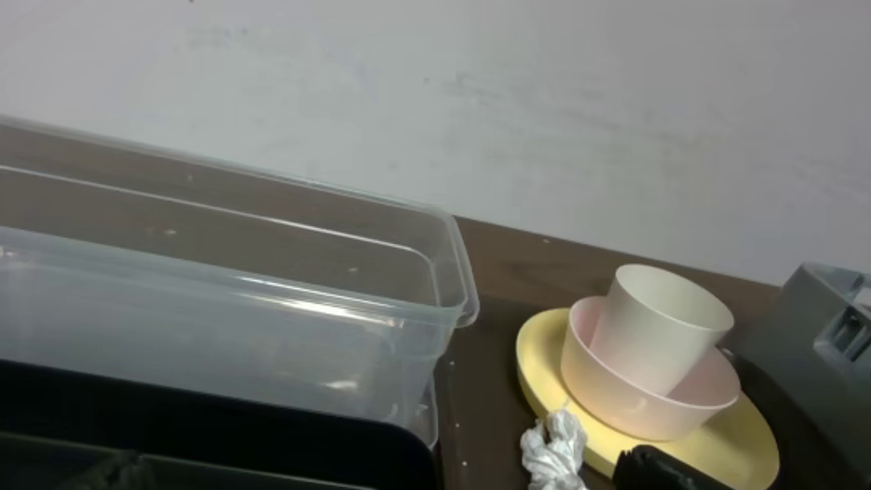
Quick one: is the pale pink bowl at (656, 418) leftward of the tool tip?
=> no
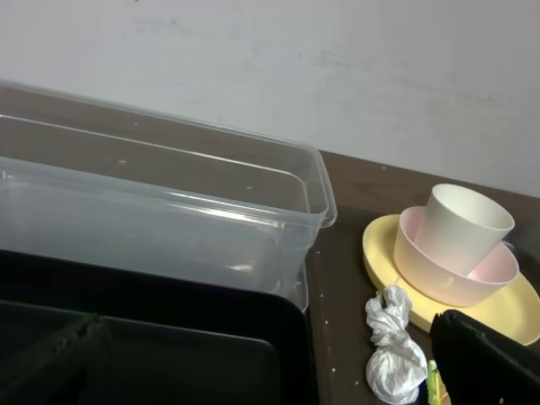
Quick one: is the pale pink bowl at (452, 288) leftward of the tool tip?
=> no
